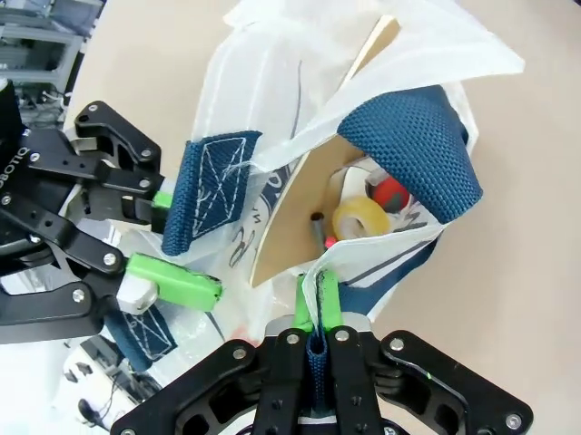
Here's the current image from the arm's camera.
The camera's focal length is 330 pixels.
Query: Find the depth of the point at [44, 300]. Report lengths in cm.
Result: 10.3 cm
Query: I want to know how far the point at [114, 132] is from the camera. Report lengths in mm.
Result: 158 mm
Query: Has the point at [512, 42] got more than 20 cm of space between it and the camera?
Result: yes
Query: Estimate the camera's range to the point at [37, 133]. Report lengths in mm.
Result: 140 mm
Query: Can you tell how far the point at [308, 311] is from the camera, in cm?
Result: 12.1 cm
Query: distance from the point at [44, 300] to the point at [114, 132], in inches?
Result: 3.8 in
